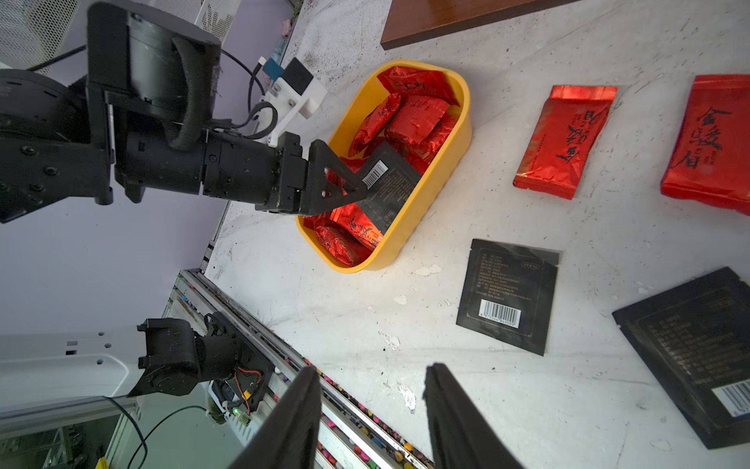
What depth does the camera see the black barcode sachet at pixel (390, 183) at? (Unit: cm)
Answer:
32.2
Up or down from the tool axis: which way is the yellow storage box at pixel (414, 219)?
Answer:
down
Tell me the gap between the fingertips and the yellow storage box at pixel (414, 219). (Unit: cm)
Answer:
22.8
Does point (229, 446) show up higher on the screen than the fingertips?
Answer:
no
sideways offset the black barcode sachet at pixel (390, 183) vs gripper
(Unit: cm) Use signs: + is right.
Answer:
2.2
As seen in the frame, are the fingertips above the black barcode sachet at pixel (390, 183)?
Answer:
no
